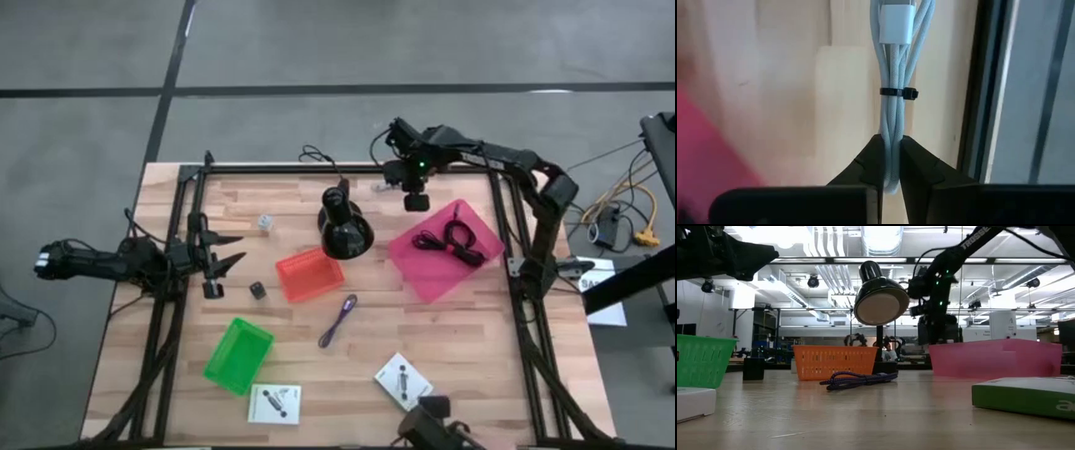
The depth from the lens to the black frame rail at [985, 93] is 189 millimeters.
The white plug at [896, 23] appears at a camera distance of 88 millimeters.
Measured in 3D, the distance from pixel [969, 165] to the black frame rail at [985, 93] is 74 millimeters.
